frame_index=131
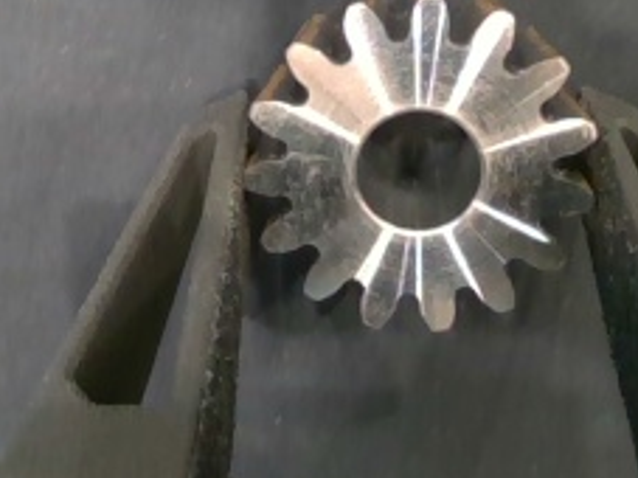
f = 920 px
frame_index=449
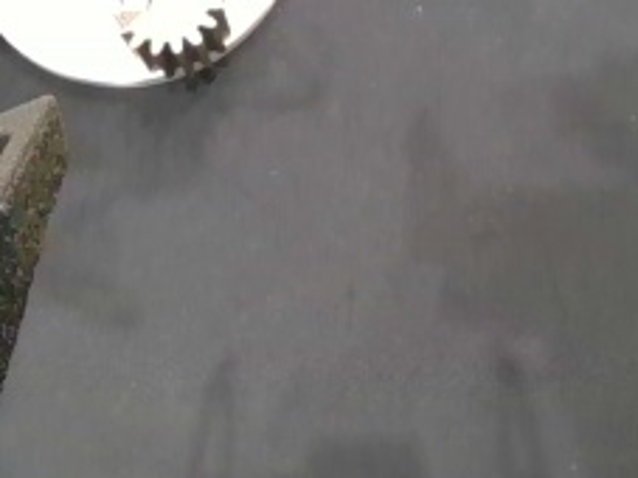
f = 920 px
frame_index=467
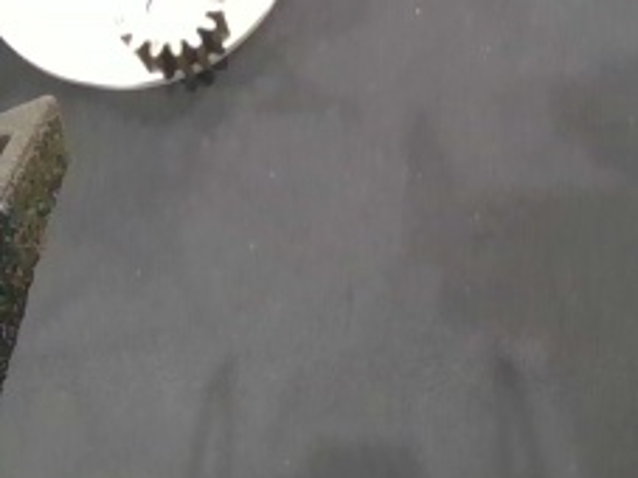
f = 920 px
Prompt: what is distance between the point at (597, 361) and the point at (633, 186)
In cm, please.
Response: 6.9 cm.

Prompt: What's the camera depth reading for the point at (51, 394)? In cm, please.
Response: 34.7 cm.

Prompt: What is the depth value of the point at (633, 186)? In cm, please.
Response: 35.2 cm.

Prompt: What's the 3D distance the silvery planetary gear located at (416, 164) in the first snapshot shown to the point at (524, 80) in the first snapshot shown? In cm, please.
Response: 1.8 cm.

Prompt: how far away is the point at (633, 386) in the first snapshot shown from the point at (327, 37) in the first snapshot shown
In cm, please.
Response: 5.8 cm.

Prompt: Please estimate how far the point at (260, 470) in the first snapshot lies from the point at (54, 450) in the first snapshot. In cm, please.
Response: 8.5 cm.

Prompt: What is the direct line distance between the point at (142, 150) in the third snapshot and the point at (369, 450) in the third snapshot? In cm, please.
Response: 14.6 cm.

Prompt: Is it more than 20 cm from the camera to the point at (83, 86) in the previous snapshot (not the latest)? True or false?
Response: True.

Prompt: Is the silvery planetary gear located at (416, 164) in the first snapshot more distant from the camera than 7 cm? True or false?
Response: True.

